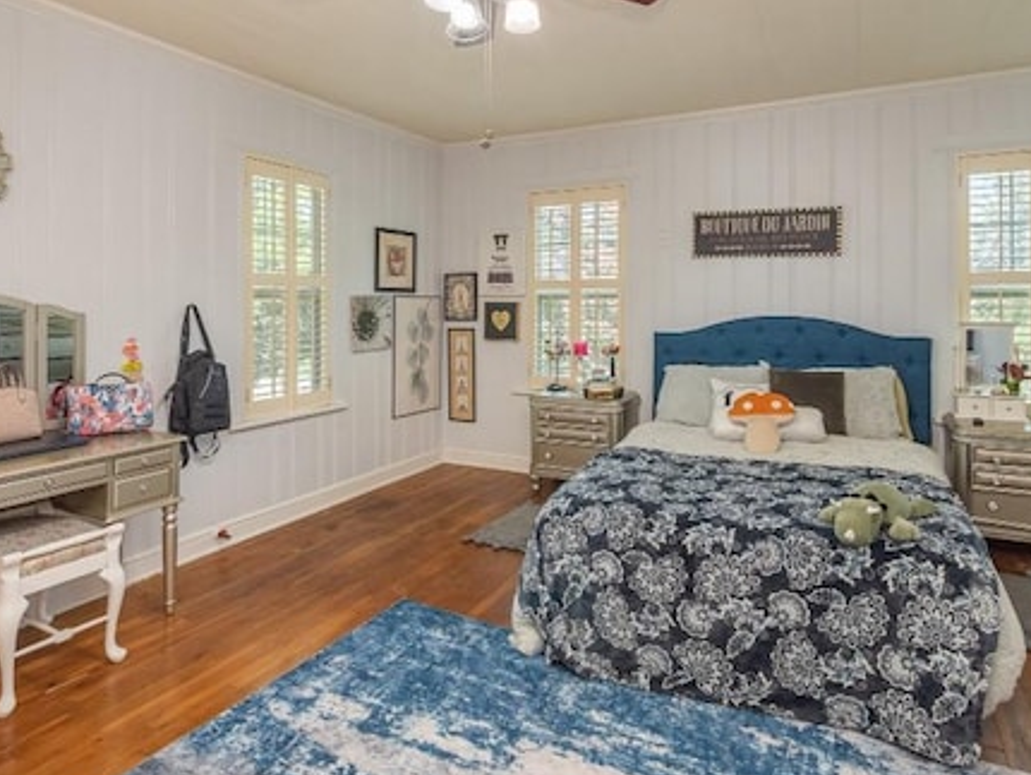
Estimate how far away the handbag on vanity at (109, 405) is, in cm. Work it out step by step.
Edges: (64, 409), (153, 399)
True size ≈ 41.8 cm
Size in pixels = √((153 − 64)² + (409 − 399)²) = 90 px
Focal length ≈ 670 px
Depth = focal length × true size / size in pixels = 670 × 41.8 / 90 = 311.2 cm
